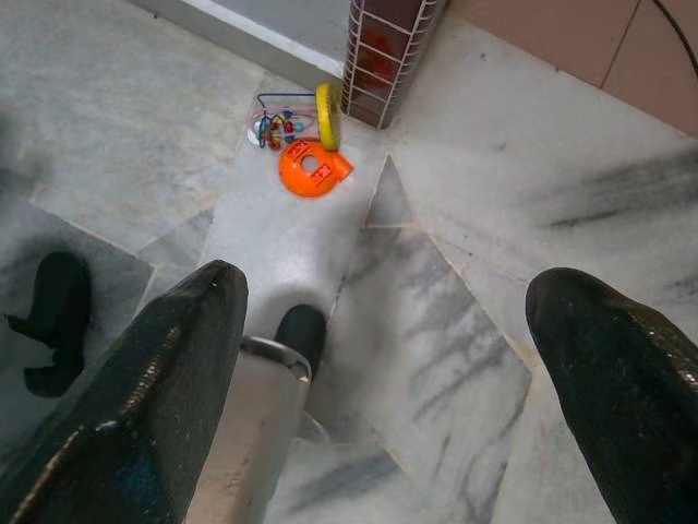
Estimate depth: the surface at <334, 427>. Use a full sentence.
Looking through the camera, the surface at <334, 427> is about 64.5 cm away.
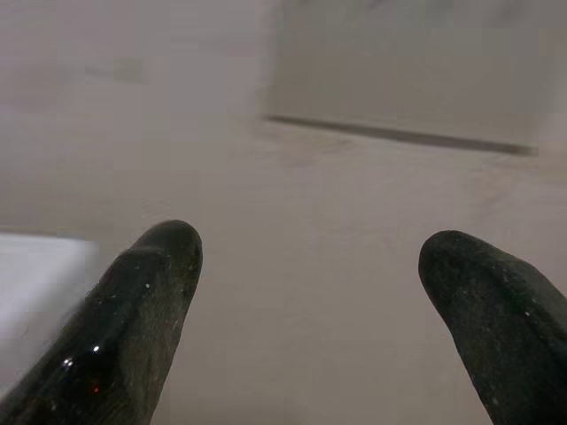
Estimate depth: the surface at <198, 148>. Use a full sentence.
Looking through the camera, the surface at <198, 148> is about 41.5 cm away.
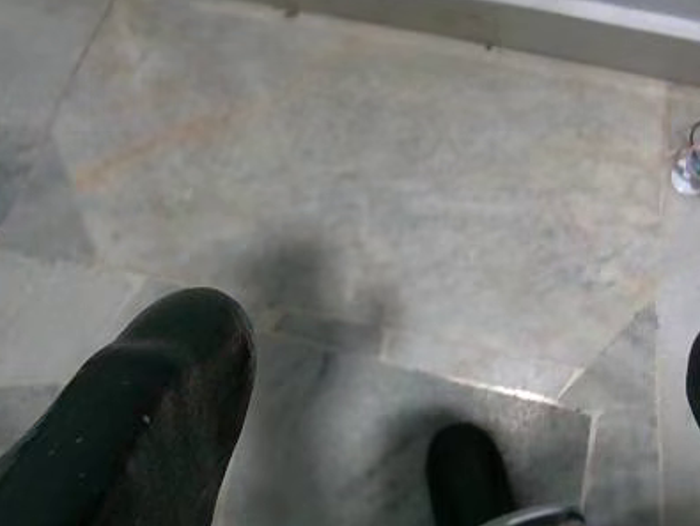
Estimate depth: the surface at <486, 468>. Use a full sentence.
Looking through the camera, the surface at <486, 468> is about 62.1 cm away.
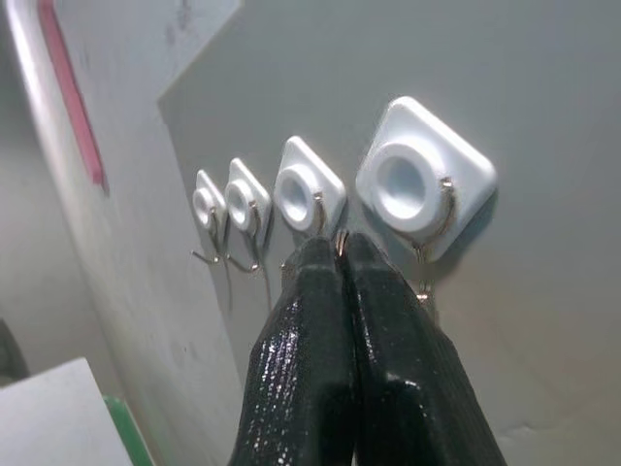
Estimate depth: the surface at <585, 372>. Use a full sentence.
Looking through the camera, the surface at <585, 372> is about 9.8 cm away.
